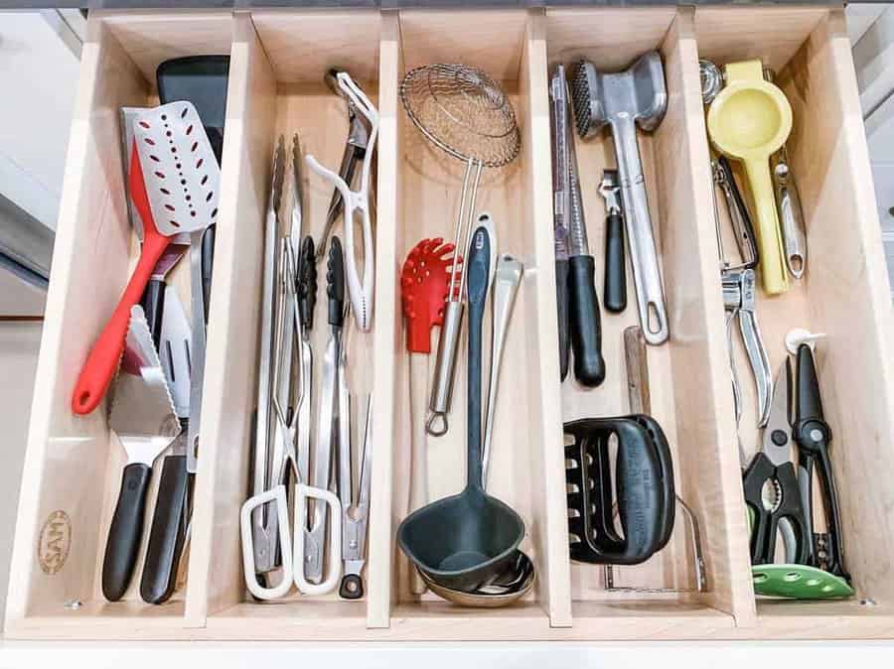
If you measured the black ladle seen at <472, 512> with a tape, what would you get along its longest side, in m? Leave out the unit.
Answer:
0.301
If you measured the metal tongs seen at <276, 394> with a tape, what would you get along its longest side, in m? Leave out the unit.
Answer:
0.394
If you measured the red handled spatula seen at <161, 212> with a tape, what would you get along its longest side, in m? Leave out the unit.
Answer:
0.280
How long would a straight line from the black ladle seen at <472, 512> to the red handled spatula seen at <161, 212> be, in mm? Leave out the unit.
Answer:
377
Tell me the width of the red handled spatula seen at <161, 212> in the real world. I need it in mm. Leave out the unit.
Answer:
62
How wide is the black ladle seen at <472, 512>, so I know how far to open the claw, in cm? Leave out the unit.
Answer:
9.4
